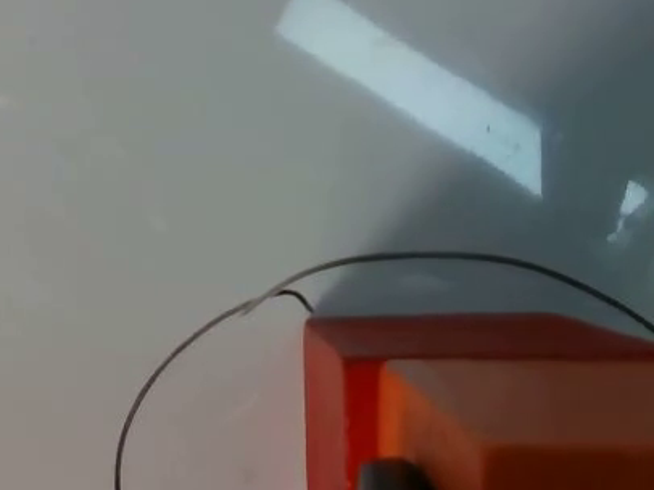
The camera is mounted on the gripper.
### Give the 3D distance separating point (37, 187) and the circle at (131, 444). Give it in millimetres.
Approximately 52 mm.

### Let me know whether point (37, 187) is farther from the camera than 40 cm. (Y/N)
N.

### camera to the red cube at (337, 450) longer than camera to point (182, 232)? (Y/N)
N.

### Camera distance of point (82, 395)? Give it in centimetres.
Estimated at 18.5 cm.

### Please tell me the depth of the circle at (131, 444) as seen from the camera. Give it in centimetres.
18.7 cm from the camera.

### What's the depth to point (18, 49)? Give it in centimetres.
Somewhere near 18.1 cm.

